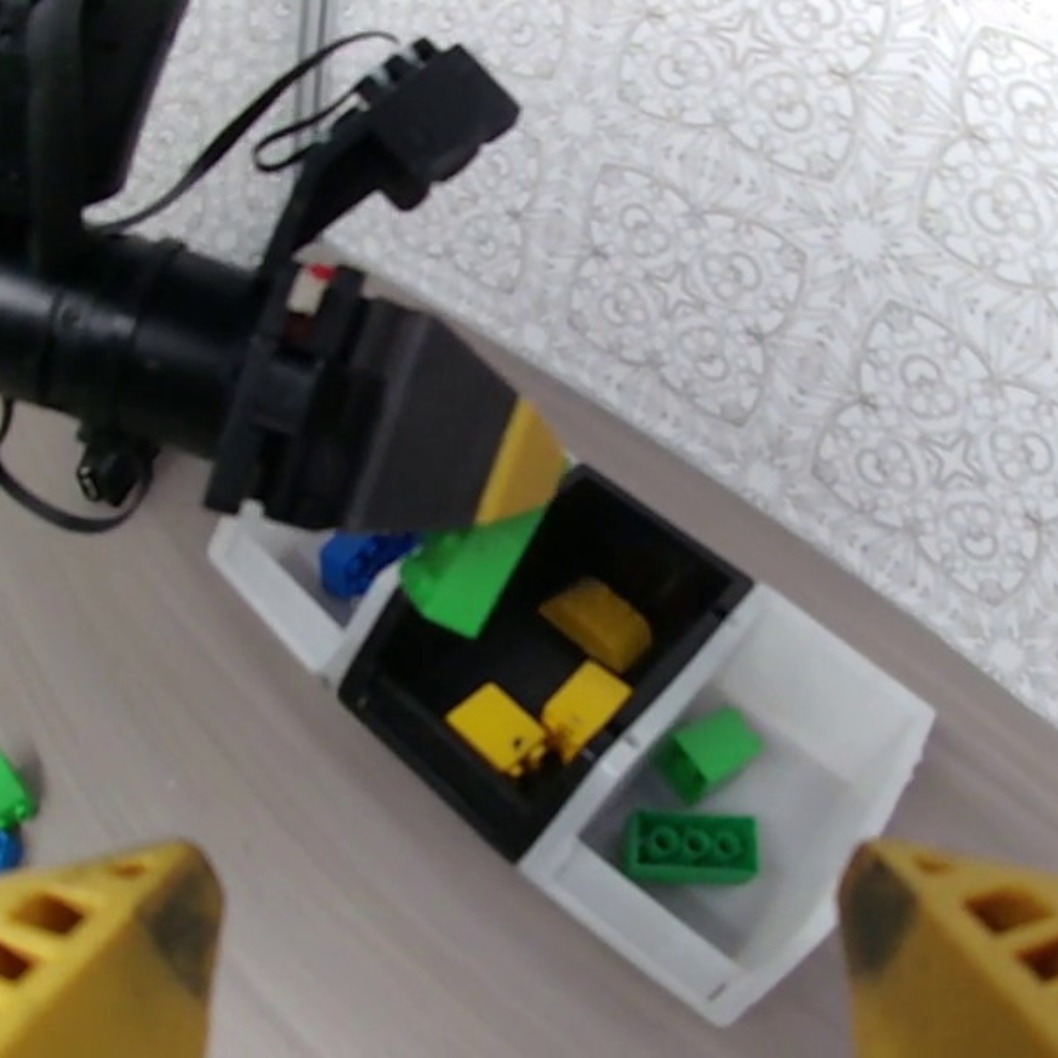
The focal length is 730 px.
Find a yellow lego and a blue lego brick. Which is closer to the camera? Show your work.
Yellow lego: pixel (498, 729), depth ~ 33.7 cm
Blue lego brick: pixel (354, 555), depth ~ 39.9 cm
Comparison: 33.7 < 39.9
Answer: yellow lego
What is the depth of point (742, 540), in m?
0.511
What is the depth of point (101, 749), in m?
0.318
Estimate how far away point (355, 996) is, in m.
0.262
